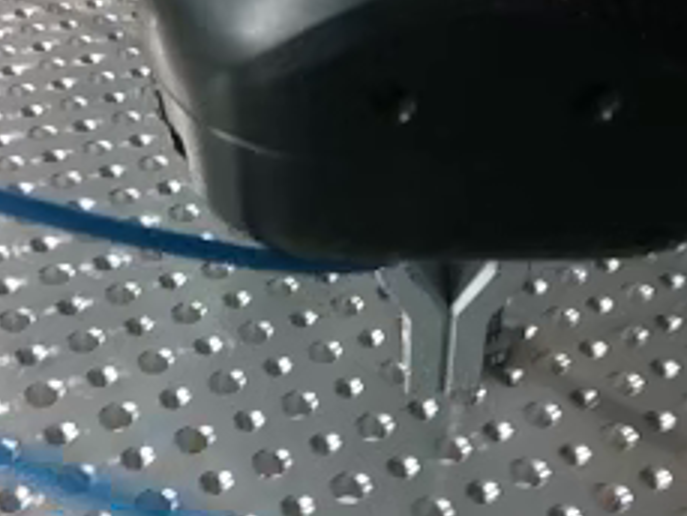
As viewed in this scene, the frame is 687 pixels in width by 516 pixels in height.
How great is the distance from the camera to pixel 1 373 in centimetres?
23.1

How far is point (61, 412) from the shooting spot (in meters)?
0.223

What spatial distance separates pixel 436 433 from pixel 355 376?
0.089ft

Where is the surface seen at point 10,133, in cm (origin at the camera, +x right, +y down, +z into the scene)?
(-11.1, -4.1, 31.1)

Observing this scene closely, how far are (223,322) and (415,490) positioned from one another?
7.3 centimetres

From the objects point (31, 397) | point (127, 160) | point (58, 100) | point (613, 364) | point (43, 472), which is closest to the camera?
point (43, 472)

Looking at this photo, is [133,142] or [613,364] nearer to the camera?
[613,364]

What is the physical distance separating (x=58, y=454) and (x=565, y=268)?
0.510ft

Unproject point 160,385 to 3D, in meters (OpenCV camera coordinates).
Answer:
(-0.047, 0.032, 0.232)

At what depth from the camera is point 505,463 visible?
220mm

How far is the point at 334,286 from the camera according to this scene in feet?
0.869

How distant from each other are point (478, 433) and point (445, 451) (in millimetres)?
11

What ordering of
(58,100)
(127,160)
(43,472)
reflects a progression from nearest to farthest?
1. (43,472)
2. (127,160)
3. (58,100)

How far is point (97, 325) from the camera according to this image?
0.246m

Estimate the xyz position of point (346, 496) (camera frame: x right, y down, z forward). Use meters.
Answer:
(0.001, 0.056, 0.212)

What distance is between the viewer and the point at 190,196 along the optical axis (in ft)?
0.960

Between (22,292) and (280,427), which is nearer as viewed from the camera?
(280,427)

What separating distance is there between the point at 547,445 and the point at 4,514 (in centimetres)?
12.9

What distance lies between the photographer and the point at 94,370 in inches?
9.23

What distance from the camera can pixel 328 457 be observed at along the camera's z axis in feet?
0.715

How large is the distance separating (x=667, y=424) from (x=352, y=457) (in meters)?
0.085

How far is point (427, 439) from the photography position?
0.224 meters
